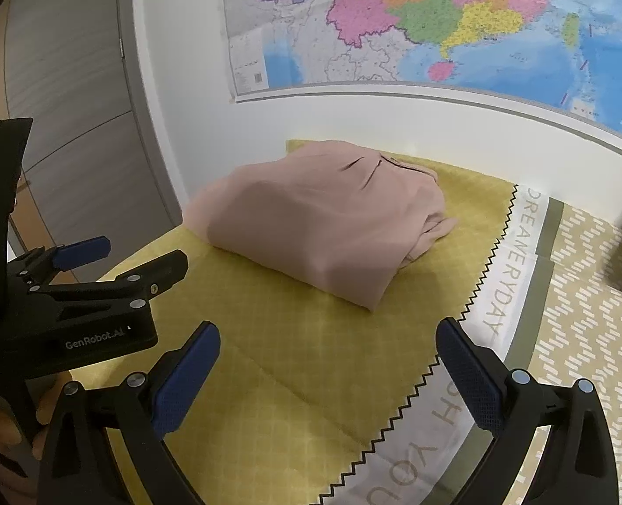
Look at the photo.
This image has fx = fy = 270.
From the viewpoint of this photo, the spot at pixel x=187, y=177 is 1039mm away.
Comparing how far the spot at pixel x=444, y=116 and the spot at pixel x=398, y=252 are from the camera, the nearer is the spot at pixel x=398, y=252.
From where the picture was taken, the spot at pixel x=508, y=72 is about 176mm away.
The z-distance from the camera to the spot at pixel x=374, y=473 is 110mm.
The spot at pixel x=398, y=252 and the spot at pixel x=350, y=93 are 267mm apart.
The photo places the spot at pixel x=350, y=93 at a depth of 341mm.
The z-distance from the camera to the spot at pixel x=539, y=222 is 229mm.
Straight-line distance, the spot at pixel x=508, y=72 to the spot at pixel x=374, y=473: 360mm.
